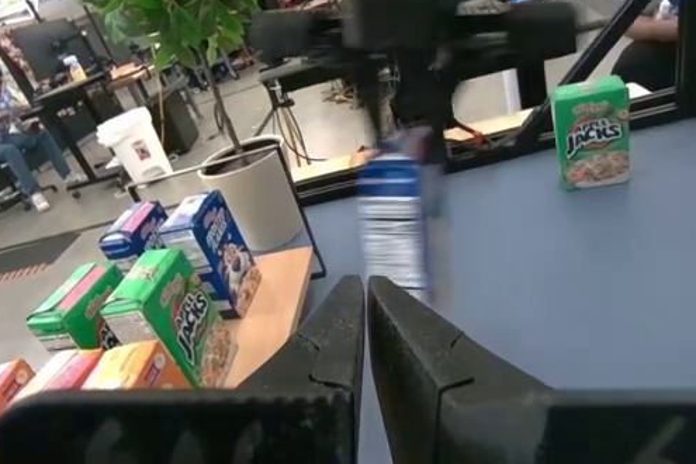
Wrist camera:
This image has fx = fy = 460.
[request] Trimming one side off the image so that the blue box at [198, 231] is cut out, which side goes, the left or right?
[reply] left
[request] Which way does the green cereal box at [589, 104] travel if it's shoved outward, away from the photo's middle, left or right?
[reply] right
